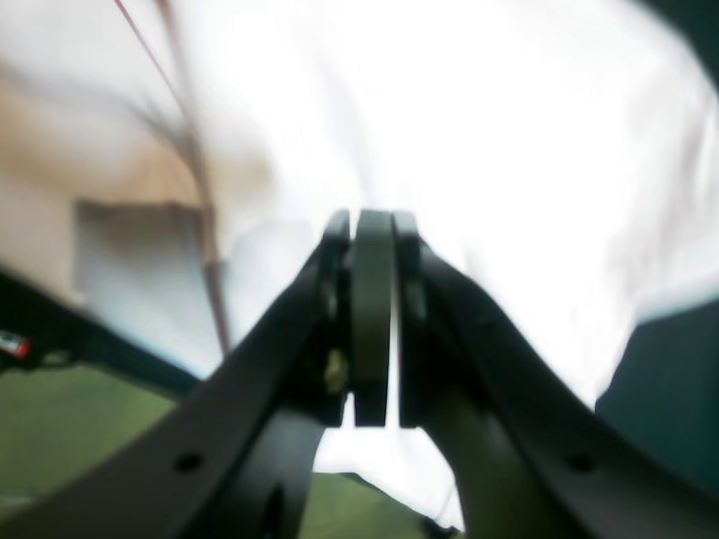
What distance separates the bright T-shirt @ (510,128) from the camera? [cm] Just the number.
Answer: 20.6
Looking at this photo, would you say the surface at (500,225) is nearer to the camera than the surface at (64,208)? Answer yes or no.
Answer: No.
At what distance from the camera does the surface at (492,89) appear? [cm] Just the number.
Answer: 19.9
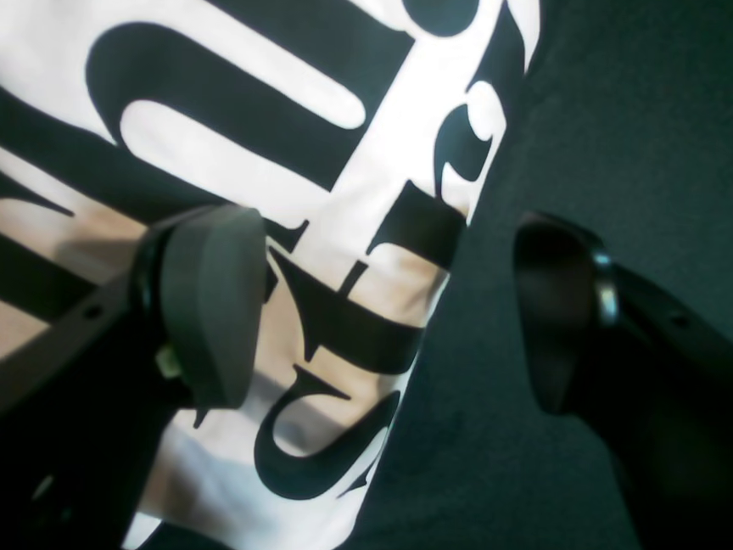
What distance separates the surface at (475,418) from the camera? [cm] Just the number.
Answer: 18.4
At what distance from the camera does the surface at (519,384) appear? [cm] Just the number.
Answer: 18.5
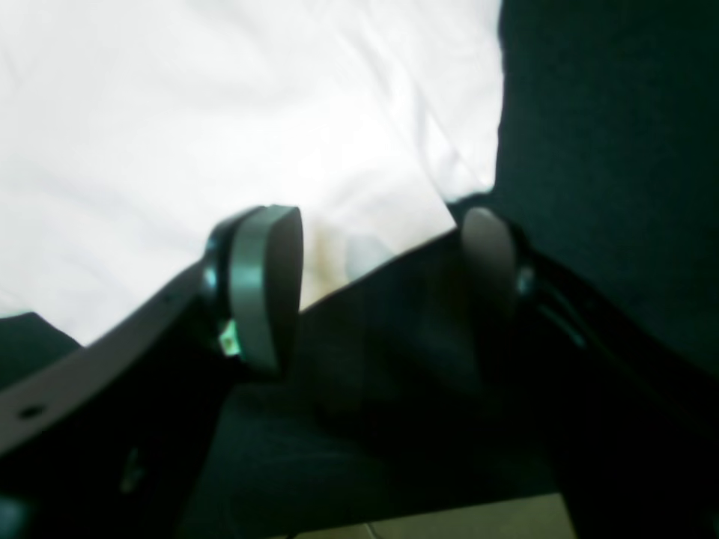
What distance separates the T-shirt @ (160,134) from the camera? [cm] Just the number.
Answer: 18.5
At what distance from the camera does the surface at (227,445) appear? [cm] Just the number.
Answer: 20.4
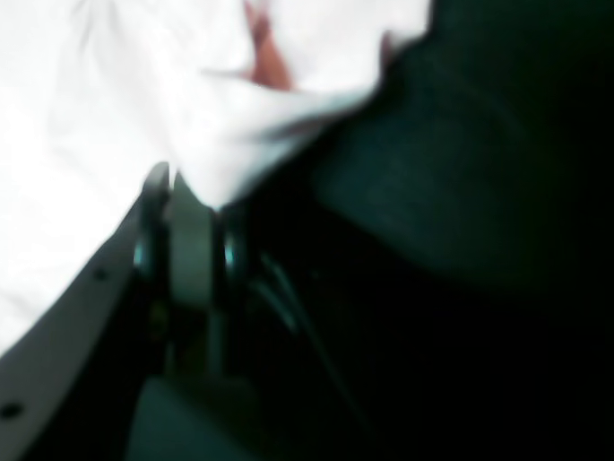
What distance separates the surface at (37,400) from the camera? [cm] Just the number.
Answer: 5.4
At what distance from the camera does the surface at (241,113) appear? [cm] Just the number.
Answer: 9.3
